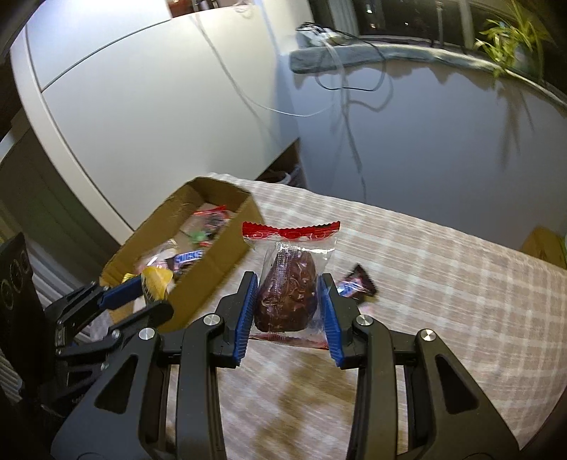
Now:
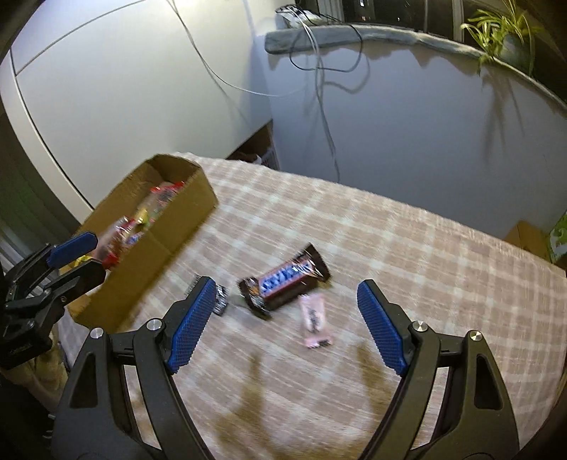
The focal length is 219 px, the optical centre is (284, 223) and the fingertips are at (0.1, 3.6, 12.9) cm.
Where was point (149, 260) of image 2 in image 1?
[203, 281]
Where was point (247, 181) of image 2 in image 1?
[291, 204]
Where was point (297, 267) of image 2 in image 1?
[348, 284]
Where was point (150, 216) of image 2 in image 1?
[199, 238]
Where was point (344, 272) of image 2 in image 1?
[387, 287]
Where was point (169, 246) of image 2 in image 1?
[222, 268]
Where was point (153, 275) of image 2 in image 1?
[207, 296]
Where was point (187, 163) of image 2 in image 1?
[234, 188]
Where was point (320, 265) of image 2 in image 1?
[368, 282]
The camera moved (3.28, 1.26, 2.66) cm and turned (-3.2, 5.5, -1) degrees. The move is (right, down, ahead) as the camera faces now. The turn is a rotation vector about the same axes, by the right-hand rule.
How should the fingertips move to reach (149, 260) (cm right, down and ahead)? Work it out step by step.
Same point in image 1: (203, 281)
Lens distortion: too large to triangulate
Depth: about 21.6 cm
Right of the camera: about -15.7 cm
Down from the camera: about 4.2 cm
From the fingertips = (right, down, depth) - fingertips = (-15.7, 4.2, 21.6) - (0.1, 3.6, 12.9) = (-15.8, 0.6, 8.7) cm
Between the fingers? no
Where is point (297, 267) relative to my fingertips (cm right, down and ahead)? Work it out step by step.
Same point in image 1: (348, 284)
Lens distortion: too large to triangulate
Depth: about 19.5 cm
Right of the camera = (x - centre x) * depth / focal length = (297 - 284) * 19.5 / 219 = 1.2 cm
Down from the camera = (y - centre y) * depth / focal length = (267 - 223) * 19.5 / 219 = 3.9 cm
From the fingertips = (right, down, depth) - fingertips = (1.2, 3.9, 19.5) - (0.1, 3.6, 12.9) = (1.1, 0.3, 6.6) cm
Between the fingers? no
